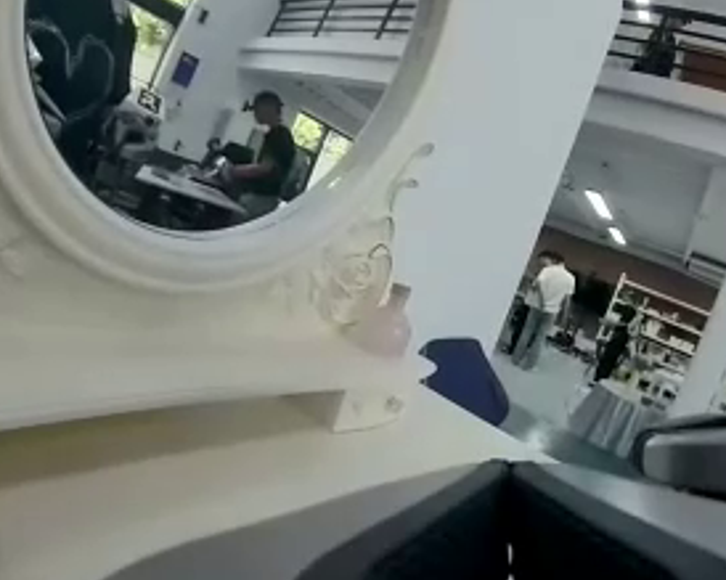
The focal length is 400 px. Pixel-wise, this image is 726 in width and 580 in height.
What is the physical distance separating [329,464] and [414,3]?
624mm

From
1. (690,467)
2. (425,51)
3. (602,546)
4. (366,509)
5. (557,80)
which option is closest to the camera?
(602,546)

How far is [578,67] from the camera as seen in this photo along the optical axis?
36.69 inches

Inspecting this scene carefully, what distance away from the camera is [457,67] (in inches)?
21.27

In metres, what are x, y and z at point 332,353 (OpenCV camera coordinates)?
(-0.042, 0.085, 0.552)

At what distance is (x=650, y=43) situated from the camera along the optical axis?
244.8cm

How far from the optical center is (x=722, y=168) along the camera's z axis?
2224 mm

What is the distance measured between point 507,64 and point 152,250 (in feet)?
2.27

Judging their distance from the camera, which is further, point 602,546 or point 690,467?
point 690,467

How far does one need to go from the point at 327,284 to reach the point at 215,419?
22.5cm

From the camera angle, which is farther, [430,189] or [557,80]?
[557,80]

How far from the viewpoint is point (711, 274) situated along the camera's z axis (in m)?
3.57

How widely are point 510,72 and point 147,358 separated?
30.22 inches

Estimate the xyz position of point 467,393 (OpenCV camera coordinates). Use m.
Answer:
(0.260, 0.271, 0.997)

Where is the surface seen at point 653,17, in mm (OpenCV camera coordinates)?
(2462, -2568, 2535)

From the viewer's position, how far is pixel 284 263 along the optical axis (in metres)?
0.50

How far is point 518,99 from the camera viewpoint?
0.77 metres

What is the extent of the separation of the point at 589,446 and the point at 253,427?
2.95 m

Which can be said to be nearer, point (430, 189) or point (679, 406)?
point (430, 189)

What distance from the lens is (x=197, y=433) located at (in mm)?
439

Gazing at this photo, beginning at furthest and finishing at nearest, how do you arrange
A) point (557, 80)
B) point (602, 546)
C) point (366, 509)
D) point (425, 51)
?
1. point (557, 80)
2. point (425, 51)
3. point (366, 509)
4. point (602, 546)

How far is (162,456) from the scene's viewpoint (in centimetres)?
38.6

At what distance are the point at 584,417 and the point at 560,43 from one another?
283.4 centimetres
